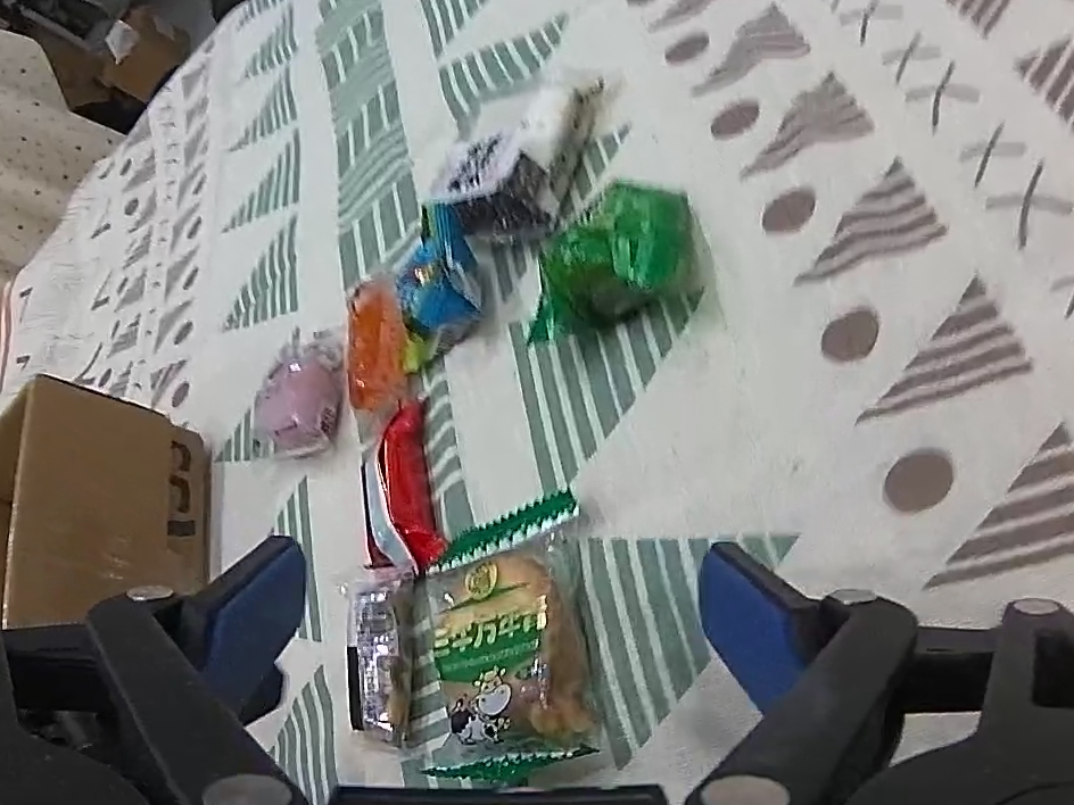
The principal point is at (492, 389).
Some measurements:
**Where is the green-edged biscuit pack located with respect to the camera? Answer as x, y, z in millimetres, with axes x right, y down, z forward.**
[1, 86, 230]

